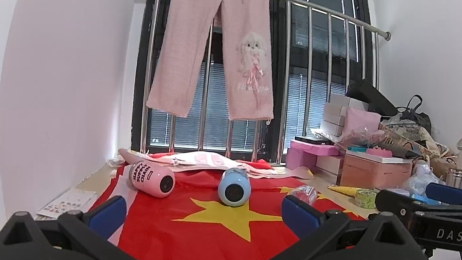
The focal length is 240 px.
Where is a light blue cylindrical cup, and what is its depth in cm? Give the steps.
Location: (234, 188)
Edges: (218, 187), (250, 187)
Apparent size = 250 - 218 = 32 px
Real size ≈ 7.9 cm
Distance = focal length × real size / apparent size = 240 × 7.9 / 32 = 59.2 cm
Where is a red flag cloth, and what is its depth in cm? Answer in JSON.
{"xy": [187, 226], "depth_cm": 45.7}
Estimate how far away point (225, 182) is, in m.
0.58
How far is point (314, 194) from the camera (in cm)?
55.1
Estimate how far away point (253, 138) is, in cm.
119.5
